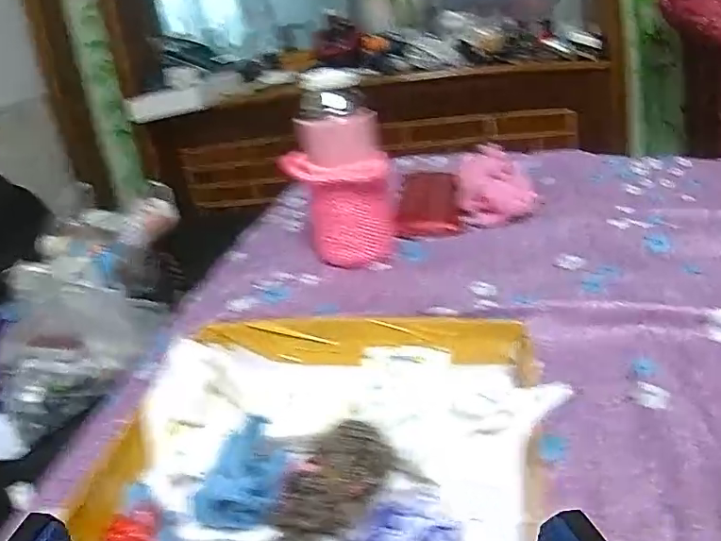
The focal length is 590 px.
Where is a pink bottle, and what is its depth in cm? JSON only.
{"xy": [344, 166], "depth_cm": 51.5}
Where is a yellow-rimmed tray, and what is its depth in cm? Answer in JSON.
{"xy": [303, 341], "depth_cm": 41.6}
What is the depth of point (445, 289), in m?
0.496
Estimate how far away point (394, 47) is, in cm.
119.3
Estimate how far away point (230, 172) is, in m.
1.421
